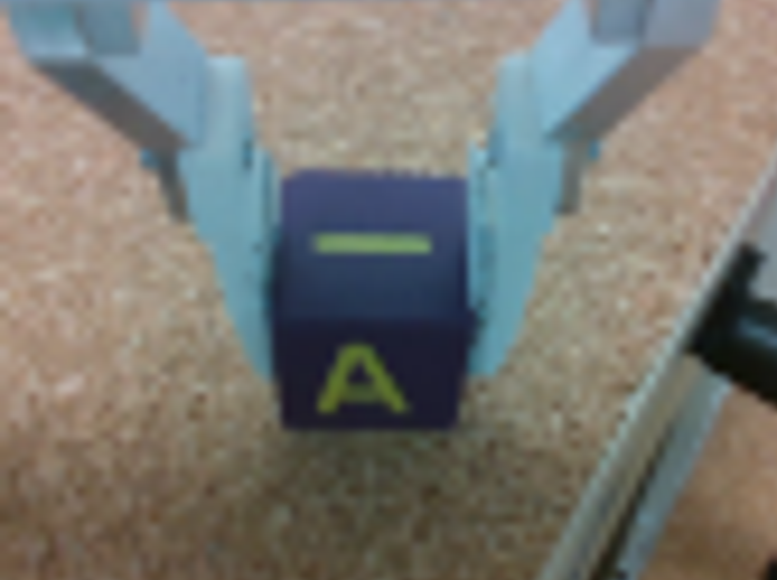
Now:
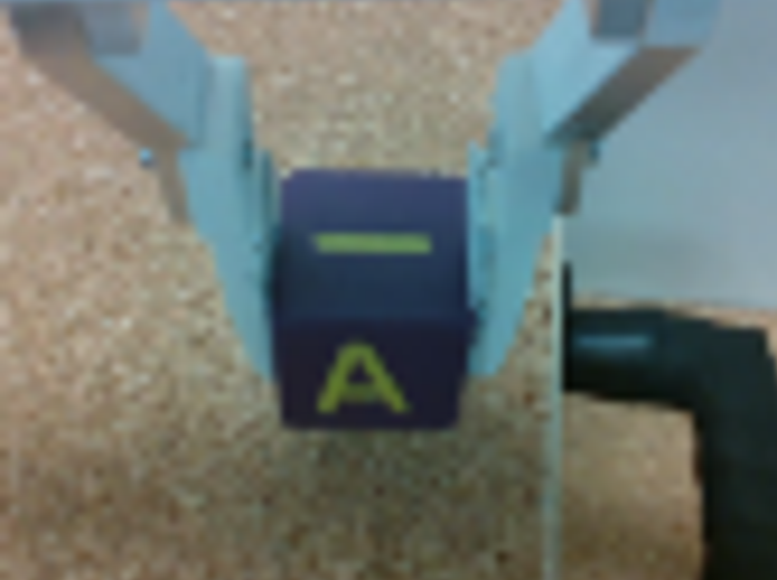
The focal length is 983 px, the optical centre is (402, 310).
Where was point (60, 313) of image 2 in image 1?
[298, 122]
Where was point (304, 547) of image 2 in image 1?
hidden
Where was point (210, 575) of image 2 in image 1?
hidden
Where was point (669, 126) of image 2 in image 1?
out of view
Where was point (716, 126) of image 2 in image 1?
out of view
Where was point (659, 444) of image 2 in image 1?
out of view
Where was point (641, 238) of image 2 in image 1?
out of view
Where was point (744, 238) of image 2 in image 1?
out of view
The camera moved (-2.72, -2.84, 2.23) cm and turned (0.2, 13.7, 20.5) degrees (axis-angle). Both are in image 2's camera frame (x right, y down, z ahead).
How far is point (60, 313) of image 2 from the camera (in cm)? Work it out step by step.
In image 1: (298, 122)
Lens distortion: small
Without the rotation = (298, 122) rotated by (-0.2, -13.7, -20.5) degrees = (-10, 209)
Disparity in y = 209 - 313 = -104 px
Pixels from centre = 209 - 310 = -101 px
Depth = (focal length * move down - pixels from centre * move ahead) / disparity = (983 * (-2.84) - (-101) * 2.23) / (-104) = (-2791.72 - (-225.23)) / (-104) = -2566.49 / (-104) = 24.7 cm
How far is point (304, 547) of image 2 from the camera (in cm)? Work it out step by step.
In image 1: hidden, so can't triangulate
Depth ~ 19.8 cm
